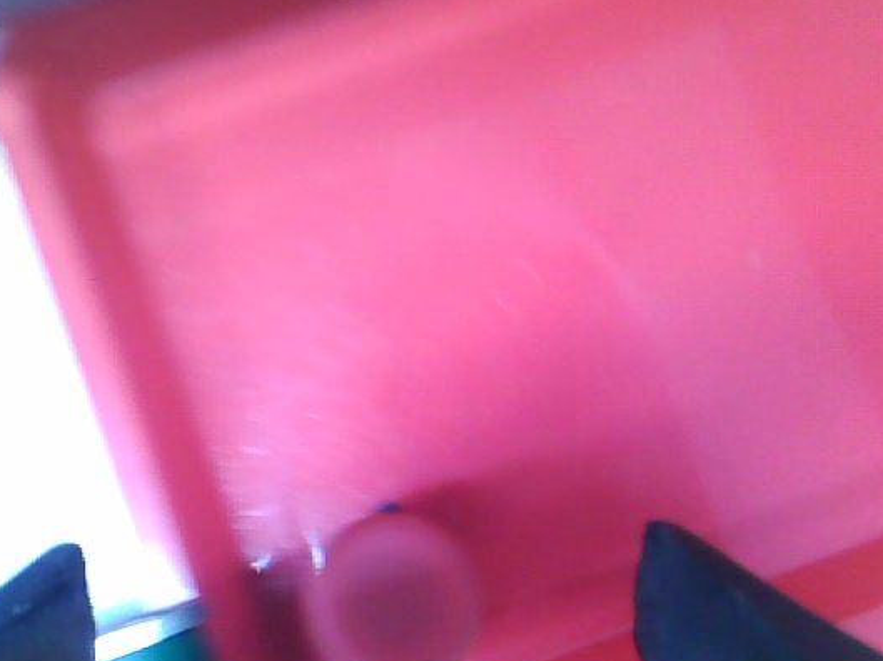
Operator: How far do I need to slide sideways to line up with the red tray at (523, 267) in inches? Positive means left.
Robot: -2.1
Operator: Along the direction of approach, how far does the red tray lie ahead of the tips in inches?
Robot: 7.1
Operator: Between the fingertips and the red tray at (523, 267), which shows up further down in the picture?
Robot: the fingertips
